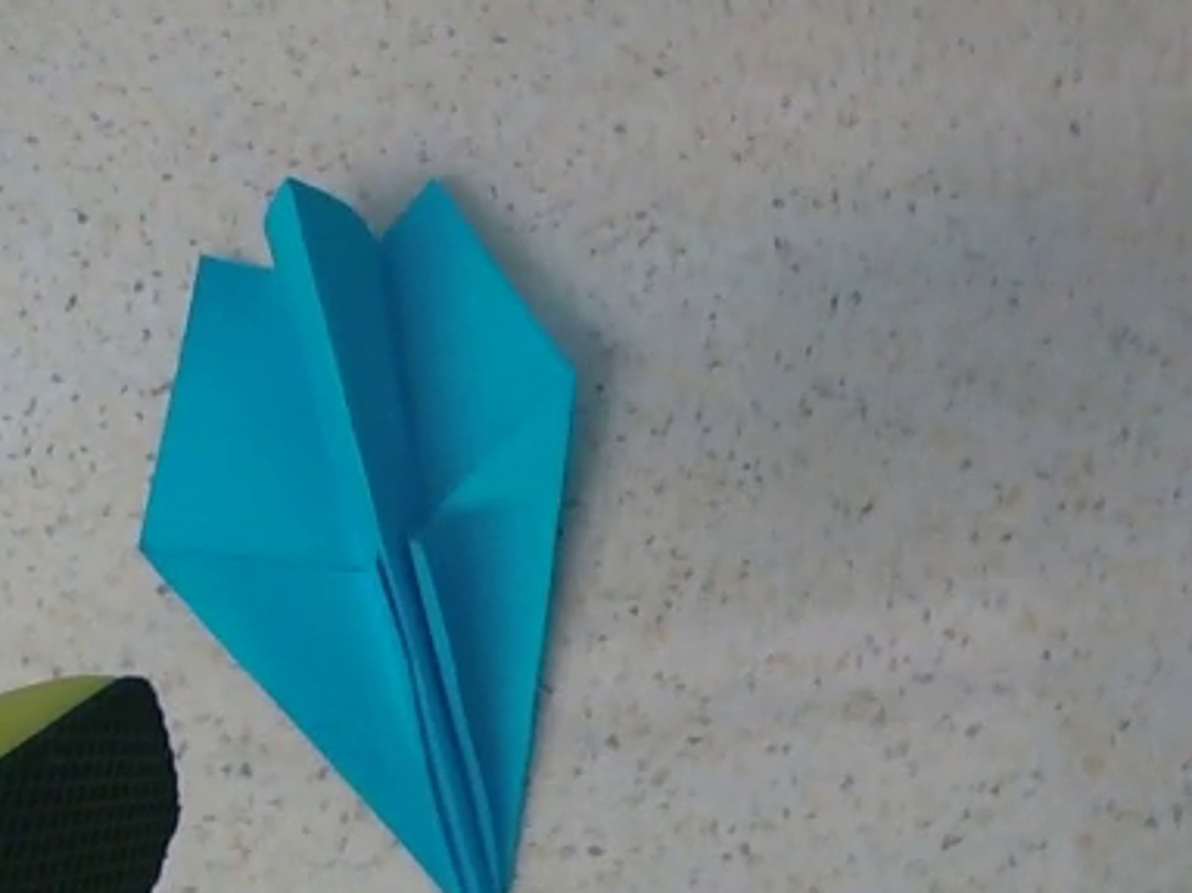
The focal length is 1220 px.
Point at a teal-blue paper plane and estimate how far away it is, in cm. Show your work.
Location: (368, 415)
Endpoints: (143, 525), (551, 576)
Size in pixels = √((551 - 143)² + (576 - 525)²) = 411 px
Actual size ≈ 10.3 cm
Distance from the camera = focal length × actual size / size in pixels = 1220 × 10.3 / 411 = 30.6 cm
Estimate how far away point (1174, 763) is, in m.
0.29
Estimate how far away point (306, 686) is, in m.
0.29
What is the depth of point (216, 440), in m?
0.32
